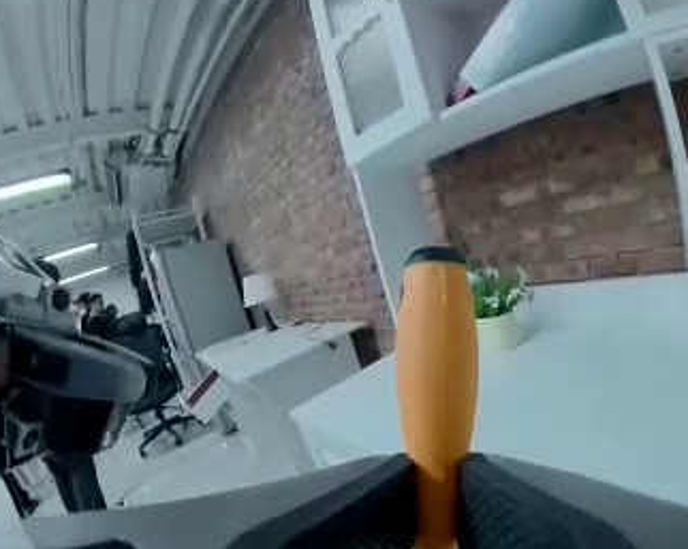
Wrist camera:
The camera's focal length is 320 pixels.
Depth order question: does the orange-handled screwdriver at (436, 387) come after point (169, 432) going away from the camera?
No.

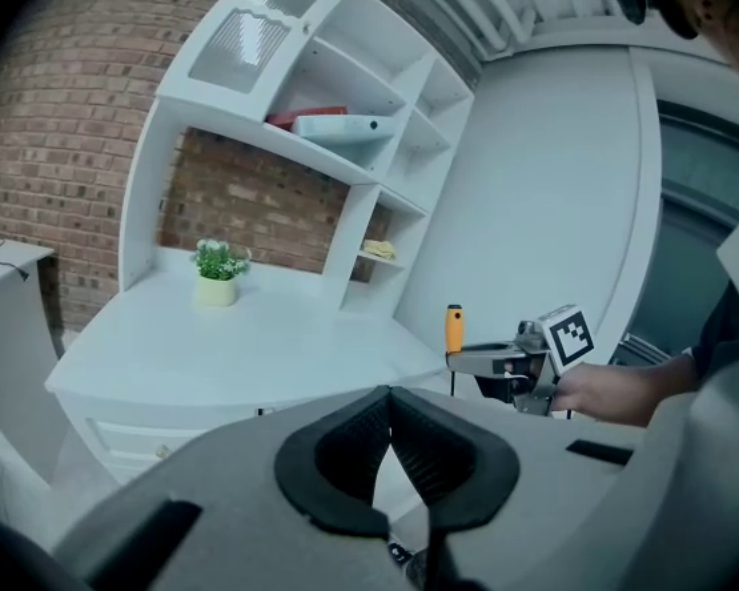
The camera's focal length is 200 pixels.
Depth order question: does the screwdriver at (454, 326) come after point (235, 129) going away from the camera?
No.

